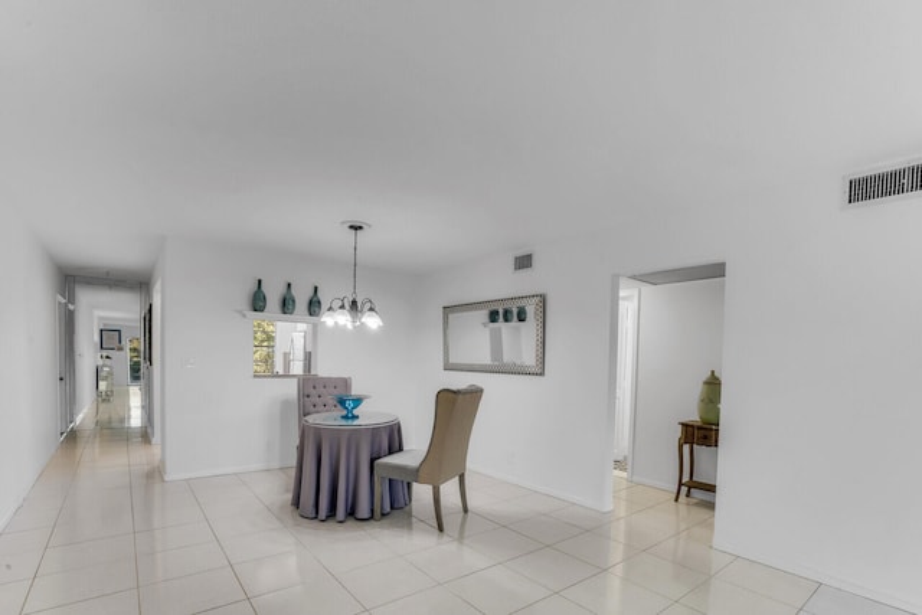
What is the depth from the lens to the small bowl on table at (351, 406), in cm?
408.6
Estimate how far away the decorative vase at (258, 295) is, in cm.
509.4
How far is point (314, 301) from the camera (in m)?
5.469
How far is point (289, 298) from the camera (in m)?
5.273
